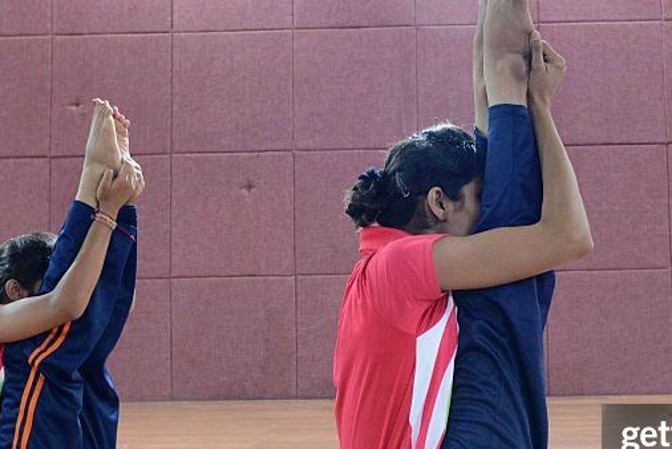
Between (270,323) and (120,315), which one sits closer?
(120,315)

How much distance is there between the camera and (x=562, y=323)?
5.12 metres

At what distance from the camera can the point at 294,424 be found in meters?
4.10

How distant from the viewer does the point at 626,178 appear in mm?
5172

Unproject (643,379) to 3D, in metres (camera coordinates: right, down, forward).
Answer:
(1.77, 0.89, 4.98)

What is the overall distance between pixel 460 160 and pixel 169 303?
4.33 metres

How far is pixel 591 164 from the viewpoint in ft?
17.1

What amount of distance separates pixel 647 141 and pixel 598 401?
5.20 feet

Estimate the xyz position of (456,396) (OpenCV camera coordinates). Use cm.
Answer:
(18, 26, 135)

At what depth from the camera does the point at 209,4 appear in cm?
573

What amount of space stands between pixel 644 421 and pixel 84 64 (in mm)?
3947

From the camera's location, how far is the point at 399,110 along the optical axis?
545 centimetres

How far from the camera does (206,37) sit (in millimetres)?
5702

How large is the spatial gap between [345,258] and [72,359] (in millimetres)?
3507

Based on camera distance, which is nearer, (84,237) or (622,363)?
(84,237)

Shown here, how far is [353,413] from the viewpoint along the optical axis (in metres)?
1.41

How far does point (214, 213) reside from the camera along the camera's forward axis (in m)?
5.54

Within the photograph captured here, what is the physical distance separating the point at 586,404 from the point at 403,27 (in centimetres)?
249

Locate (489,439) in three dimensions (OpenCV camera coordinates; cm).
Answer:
(23, 32, 132)

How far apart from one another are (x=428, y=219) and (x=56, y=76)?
15.9 feet

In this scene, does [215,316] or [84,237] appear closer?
[84,237]
